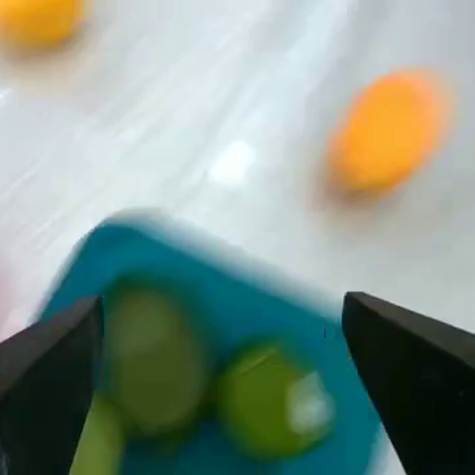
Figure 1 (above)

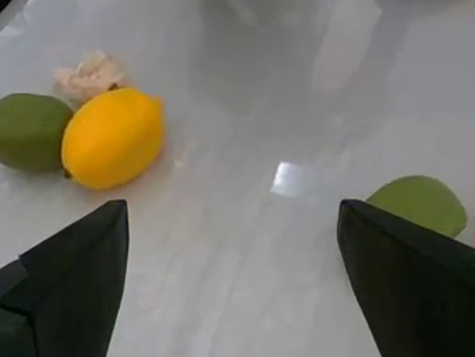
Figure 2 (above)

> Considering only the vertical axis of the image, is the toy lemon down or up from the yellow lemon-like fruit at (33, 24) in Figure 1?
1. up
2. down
2
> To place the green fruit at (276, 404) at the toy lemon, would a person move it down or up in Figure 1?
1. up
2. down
1
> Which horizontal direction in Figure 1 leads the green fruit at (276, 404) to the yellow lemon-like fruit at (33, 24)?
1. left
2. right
1
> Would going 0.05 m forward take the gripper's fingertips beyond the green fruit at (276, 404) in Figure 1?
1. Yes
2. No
1
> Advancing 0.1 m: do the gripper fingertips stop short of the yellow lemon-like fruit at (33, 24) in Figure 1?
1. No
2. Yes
2
